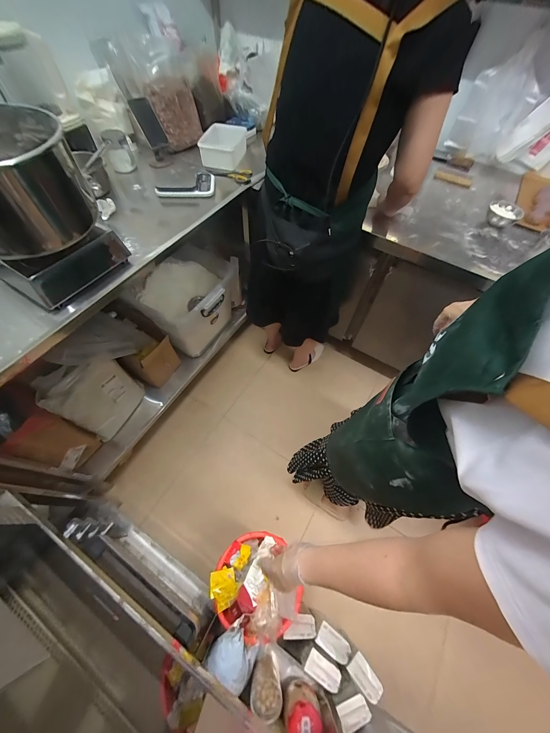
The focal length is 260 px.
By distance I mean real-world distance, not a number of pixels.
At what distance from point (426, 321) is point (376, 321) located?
11.07 inches

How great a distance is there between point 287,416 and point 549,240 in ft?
4.10

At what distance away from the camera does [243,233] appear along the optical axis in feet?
3.75

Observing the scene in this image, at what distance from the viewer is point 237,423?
1.43m

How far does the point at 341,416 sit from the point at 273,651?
0.98 metres

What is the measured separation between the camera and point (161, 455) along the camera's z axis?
49.82 inches

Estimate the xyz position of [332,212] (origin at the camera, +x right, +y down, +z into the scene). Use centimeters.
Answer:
(15.3, -41.2, 70.5)

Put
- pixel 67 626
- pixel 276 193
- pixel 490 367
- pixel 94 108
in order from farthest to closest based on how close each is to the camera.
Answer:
1. pixel 94 108
2. pixel 276 193
3. pixel 67 626
4. pixel 490 367

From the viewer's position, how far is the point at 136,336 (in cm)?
113.2

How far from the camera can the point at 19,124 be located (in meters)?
0.57

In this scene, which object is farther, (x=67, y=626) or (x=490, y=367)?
(x=67, y=626)

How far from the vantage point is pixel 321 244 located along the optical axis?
2.478ft

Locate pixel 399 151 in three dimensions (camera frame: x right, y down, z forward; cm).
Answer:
(30.9, -53.1, 65.3)

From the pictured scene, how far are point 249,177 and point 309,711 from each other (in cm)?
166.9

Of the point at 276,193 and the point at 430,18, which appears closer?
the point at 430,18

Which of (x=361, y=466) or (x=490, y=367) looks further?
(x=361, y=466)

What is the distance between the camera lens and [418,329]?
1453 mm

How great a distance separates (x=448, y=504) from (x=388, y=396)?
18.4 cm

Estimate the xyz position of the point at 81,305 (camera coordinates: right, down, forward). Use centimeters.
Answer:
(-49.7, -15.7, 67.8)

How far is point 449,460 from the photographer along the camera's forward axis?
333 mm

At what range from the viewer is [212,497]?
4.175ft

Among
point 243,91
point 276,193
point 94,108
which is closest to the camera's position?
point 276,193

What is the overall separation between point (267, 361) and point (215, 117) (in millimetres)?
1121
